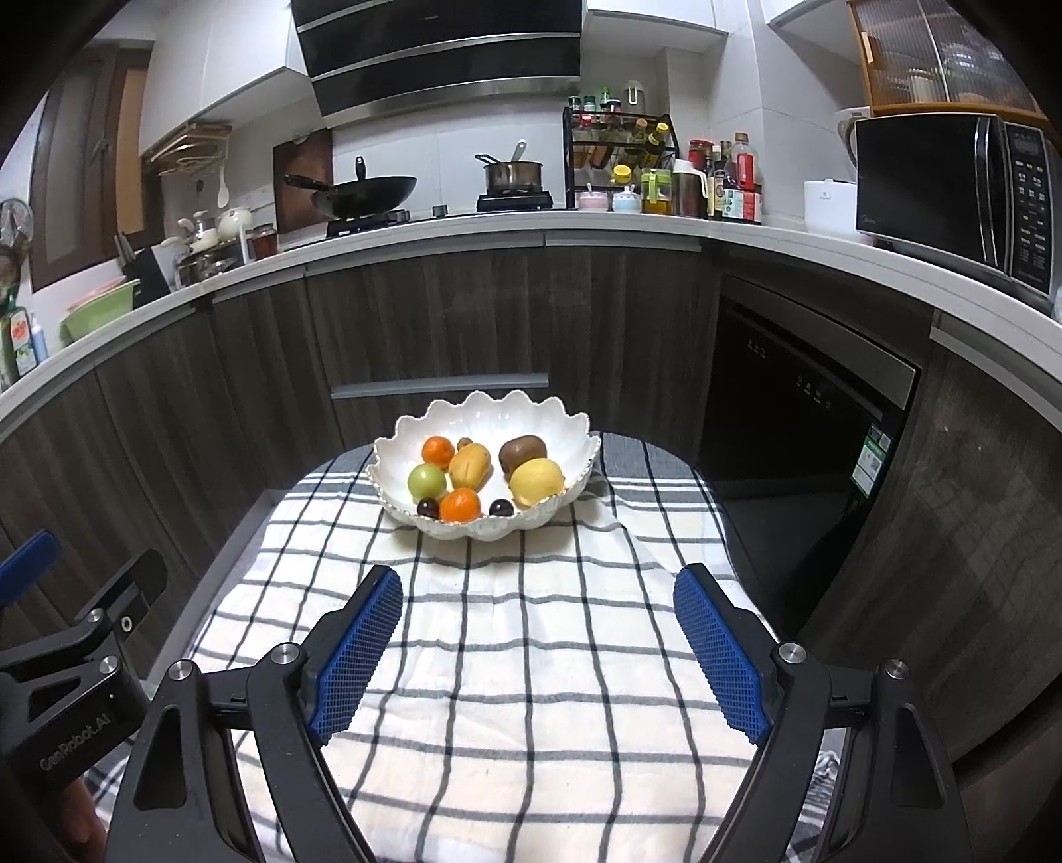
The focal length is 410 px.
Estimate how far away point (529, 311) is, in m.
0.89
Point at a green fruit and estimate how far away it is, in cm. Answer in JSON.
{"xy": [425, 480], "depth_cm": 46.7}
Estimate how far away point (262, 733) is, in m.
0.05
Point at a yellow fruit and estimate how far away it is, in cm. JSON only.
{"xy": [536, 480], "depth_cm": 45.1}
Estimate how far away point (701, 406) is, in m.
1.01
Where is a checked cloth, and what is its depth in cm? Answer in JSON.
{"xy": [539, 711], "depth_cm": 27.6}
